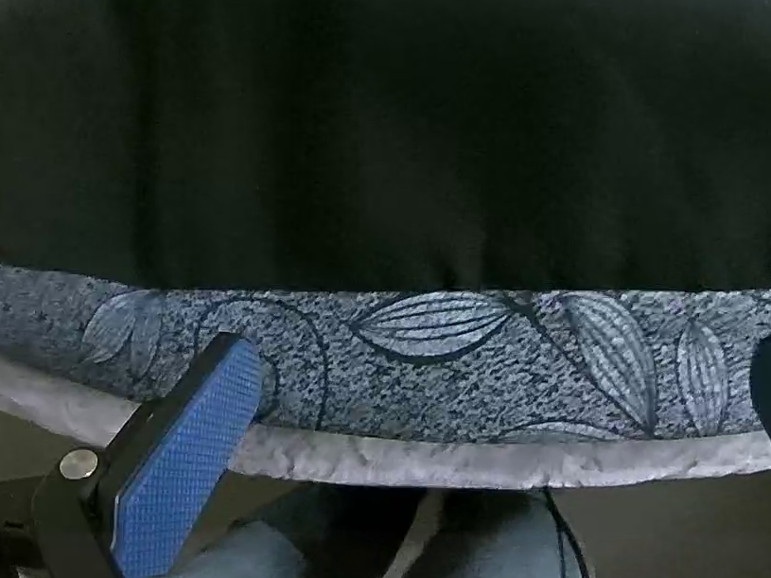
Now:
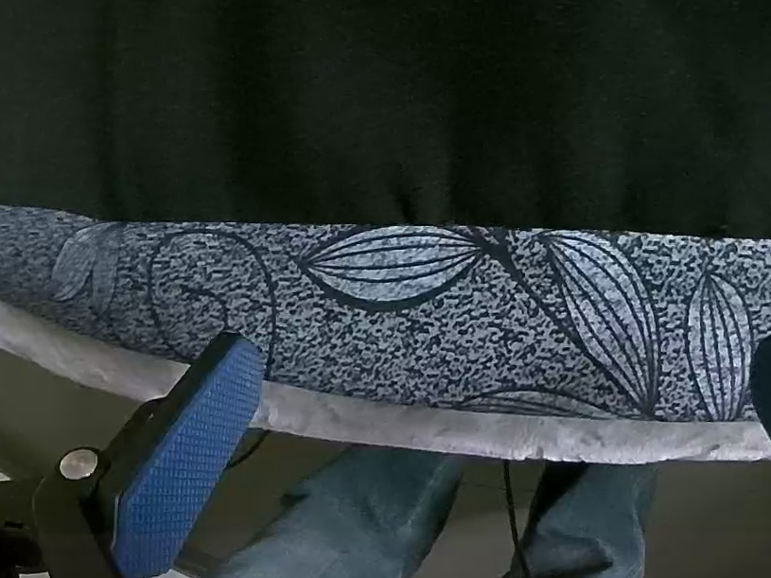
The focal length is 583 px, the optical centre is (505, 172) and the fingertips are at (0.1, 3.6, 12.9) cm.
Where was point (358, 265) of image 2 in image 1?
[405, 326]
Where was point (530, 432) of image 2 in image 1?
[539, 462]
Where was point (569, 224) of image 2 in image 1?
[582, 286]
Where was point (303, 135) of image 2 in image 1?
[354, 215]
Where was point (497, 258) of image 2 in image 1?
[525, 316]
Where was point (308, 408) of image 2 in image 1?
[338, 454]
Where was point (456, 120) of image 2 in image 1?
[490, 204]
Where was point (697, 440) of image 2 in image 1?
[681, 458]
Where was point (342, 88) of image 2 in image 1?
[384, 175]
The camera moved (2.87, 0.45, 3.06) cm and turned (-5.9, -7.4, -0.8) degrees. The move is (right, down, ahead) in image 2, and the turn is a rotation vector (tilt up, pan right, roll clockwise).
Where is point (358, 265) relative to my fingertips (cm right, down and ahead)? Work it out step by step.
In image 1: (405, 326)
Lens distortion: small
With the camera's turn undone = (405, 326) rotated by (5.9, 7.4, 0.8) degrees = (481, 261)
Disparity in x = 481 - 358 = 123 px
Pixels from centre = 481 - 505 = -24 px
Depth = (focal length * move right - pixels from centre * move ahead) / disparity = (583 * 2.87 - (-24) * 3.06) / 123 = (1673.21 - (-73.44)) / 123 = 1746.65 / 123 = 14.2 cm
Right of the camera ~ -3.7 cm
Down from the camera ~ 2.3 cm
From the fingertips = (right, down, depth) - fingertips = (-3.7, 2.3, 14.2) - (0.1, 3.6, 12.9) = (-3.8, -1.3, 1.3) cm
Would closing now pinch that exact spot? maybe
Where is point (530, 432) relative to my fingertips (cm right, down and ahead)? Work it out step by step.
In image 1: (539, 462)
Lens distortion: noticeable, but triangulation still works here
With the camera's turn undone = (539, 462) rotated by (5.9, 7.4, 0.8) degrees = (609, 395)
Disparity in x = 609 - 530 = 79 px
Pixels from centre = 609 - 505 = 104 px
Depth = (focal length * move right - pixels from centre * move ahead) / disparity = (583 * 2.87 - 104 * 3.06) / 79 = (1673.21 - 318.24) / 79 = 1354.97 / 79 = 17.2 cm
Right of the camera ~ 0.8 cm
Down from the camera ~ 8.2 cm
From the fingertips = (right, down, depth) - fingertips = (0.8, 8.2, 17.2) - (0.1, 3.6, 12.9) = (0.7, 4.6, 4.3) cm
Would closing now pinch that exact spot? no
